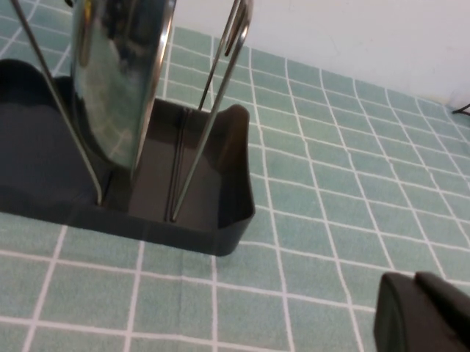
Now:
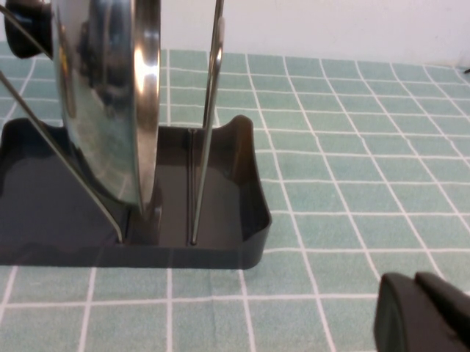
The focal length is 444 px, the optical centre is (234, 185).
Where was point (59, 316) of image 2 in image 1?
[22, 267]
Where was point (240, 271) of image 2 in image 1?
[213, 257]
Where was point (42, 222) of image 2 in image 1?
[18, 169]
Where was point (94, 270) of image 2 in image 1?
[65, 228]
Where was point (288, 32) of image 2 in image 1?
[295, 36]
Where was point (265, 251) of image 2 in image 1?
[241, 242]
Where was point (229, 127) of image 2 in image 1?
[226, 113]
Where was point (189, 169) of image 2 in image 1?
[178, 147]
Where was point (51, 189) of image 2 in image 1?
[33, 138]
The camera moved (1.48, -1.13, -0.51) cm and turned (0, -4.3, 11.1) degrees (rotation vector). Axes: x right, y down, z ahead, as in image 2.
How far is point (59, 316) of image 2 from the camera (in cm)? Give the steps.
Same point in image 1: (22, 267)
Lens distortion: small
With the camera's turn undone = (22, 267) rotated by (0, 4.3, -11.1) degrees = (80, 299)
Shift in x = 80 - 59 = 21 px
Pixels from centre = 80 - 234 = -154 px
Depth = (focal length * move right - pixels from centre * move ahead) / shift = (444 * 1.48 - (-154) * (-0.51)) / 21 = (657.12 - 78.54) / 21 = 578.58 / 21 = 27.6 cm
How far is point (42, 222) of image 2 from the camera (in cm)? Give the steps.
Same point in image 1: (18, 169)
Lens distortion: small
With the camera's turn undone = (18, 169) rotated by (0, 4.3, -11.1) degrees = (59, 207)
Shift in x = 59 - 42 = 17 px
Pixels from centre = 59 - 234 = -175 px
Depth = (focal length * move right - pixels from centre * move ahead) / shift = (444 * 1.48 - (-175) * (-0.51)) / 17 = (657.12 - 89.25) / 17 = 567.87 / 17 = 33.4 cm
